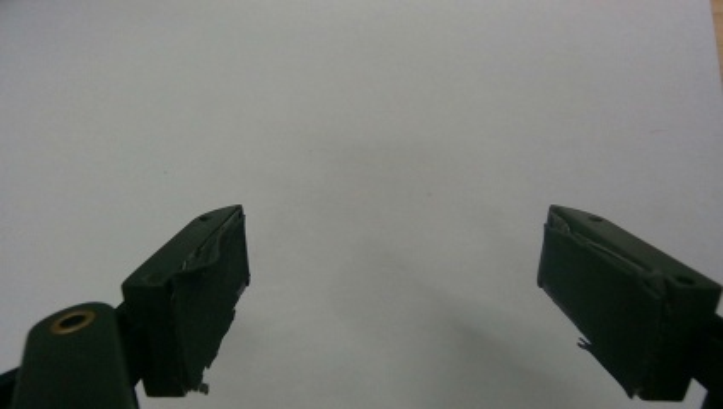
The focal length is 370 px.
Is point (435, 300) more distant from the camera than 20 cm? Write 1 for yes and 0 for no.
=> 0
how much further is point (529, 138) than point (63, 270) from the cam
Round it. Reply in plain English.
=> Compared with point (63, 270), point (529, 138) is farther from the lens by 3 cm.
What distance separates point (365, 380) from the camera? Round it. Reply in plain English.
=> By my estimate, point (365, 380) is 12 cm from the camera.
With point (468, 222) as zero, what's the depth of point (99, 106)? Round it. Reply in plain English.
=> Measured from the camera, point (99, 106) sits behind point (468, 222) by 4 cm.
